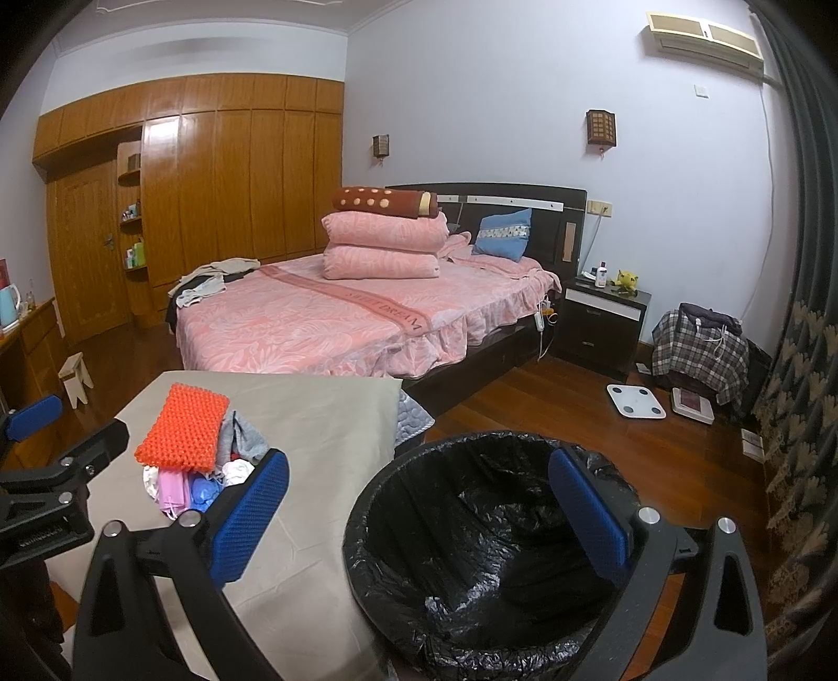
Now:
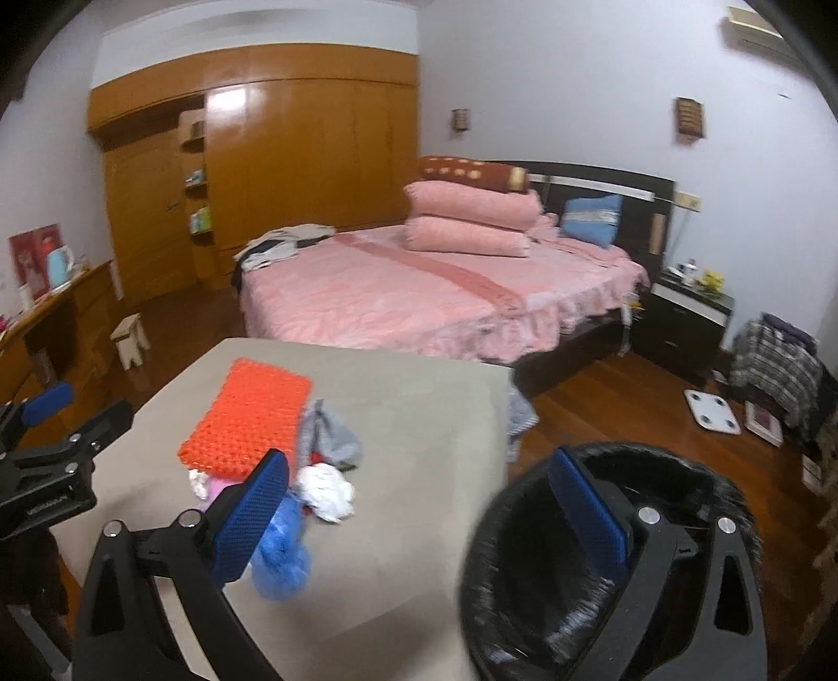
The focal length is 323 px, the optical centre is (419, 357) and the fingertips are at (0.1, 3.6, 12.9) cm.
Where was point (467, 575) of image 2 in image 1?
[347, 537]
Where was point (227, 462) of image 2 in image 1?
[169, 456]
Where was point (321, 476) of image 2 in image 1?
[238, 468]
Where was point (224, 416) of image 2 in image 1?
[166, 425]
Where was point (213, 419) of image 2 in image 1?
[158, 428]
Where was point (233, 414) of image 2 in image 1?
[172, 423]
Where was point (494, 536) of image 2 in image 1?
[369, 508]
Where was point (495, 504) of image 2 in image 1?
[371, 484]
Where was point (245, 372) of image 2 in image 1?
[179, 393]
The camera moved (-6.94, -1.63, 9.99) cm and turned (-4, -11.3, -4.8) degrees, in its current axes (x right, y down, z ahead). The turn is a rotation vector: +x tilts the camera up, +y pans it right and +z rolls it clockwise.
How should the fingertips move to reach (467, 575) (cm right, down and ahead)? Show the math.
Same point in image 1: (347, 537)
Lens distortion: too large to triangulate
Depth by eye ~ 21.8 cm
Right of the camera ~ 4.0 cm
Down from the camera ~ 17.8 cm
Offset = (right, down, depth) - fingertips = (4.0, 17.8, 21.8) - (0.1, 3.6, 12.9) = (3.9, 14.2, 8.9) cm
Would the fingertips close on that exact spot? no
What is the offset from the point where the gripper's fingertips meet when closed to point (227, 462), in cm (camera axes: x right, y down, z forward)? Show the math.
Same point in image 1: (169, 456)
Lens distortion: too large to triangulate
Depth by eye ~ 22.0 cm
Right of the camera ~ -15.6 cm
Down from the camera ~ 8.5 cm
Offset = (right, down, depth) - fingertips = (-15.6, 8.5, 22.0) - (0.1, 3.6, 12.9) = (-15.7, 4.9, 9.1) cm
Would the fingertips close on that exact spot? no
